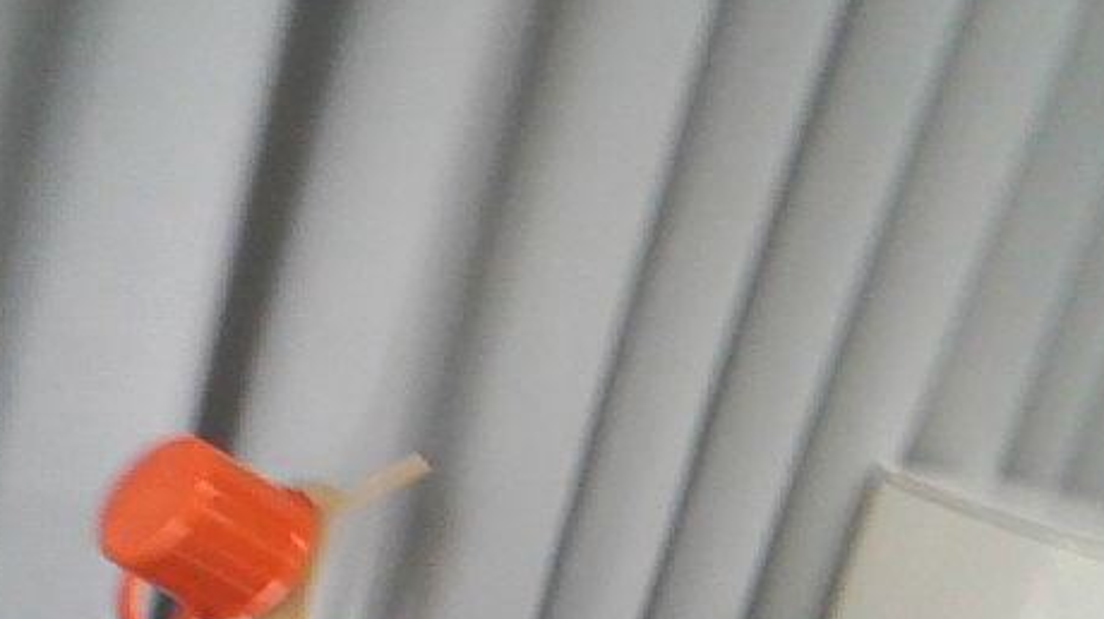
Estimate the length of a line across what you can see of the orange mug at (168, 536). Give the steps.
Actual size ~ 8.5 cm
Edges: (103, 502), (282, 596)
Apparent size = sqrt((282 - 103)**2 + (596 - 502)**2) = 202 px
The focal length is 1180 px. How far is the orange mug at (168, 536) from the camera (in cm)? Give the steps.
Depth = focal length * actual size / apparent size = 1180 * 8.5 / 202 = 49.7 cm
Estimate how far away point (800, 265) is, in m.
0.846
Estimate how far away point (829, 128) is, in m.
0.827
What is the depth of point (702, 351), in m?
0.803
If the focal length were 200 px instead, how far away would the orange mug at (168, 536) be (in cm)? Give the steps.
Depth = focal length * actual size / apparent size = 200 * 8.5 / 202 = 8.4 cm
